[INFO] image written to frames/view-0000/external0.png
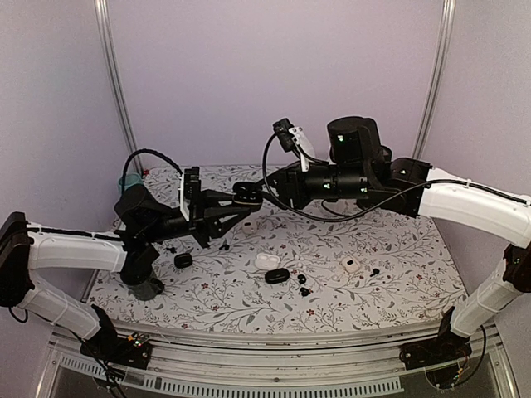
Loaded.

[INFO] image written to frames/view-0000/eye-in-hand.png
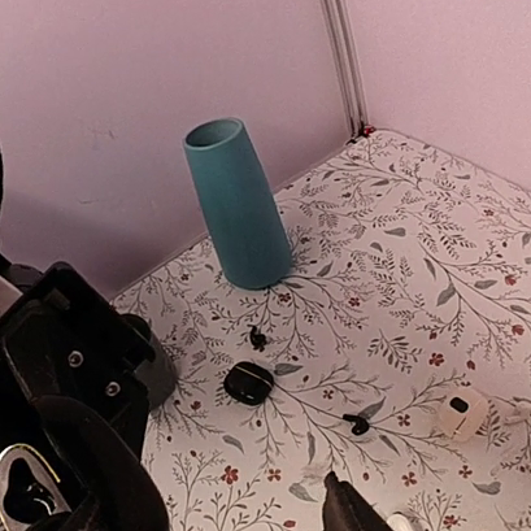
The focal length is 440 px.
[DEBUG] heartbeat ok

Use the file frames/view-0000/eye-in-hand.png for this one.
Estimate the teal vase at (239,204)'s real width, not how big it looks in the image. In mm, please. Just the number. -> 85
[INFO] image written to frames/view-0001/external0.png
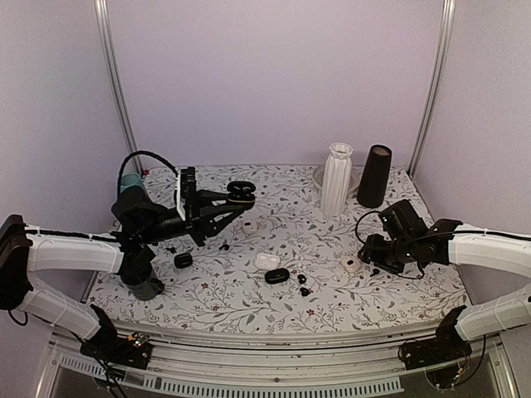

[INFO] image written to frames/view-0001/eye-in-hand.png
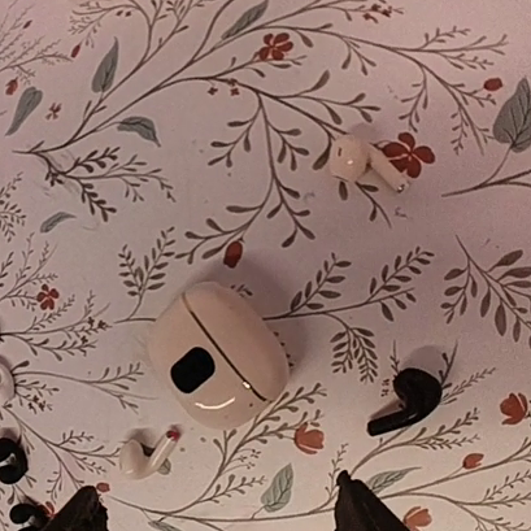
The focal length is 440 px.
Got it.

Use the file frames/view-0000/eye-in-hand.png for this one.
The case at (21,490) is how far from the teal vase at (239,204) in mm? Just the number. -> 426
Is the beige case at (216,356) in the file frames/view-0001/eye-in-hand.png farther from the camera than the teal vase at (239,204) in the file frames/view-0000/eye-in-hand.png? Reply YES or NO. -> NO
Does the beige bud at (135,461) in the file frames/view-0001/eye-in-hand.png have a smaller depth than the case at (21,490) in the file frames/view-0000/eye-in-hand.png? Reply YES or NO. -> NO
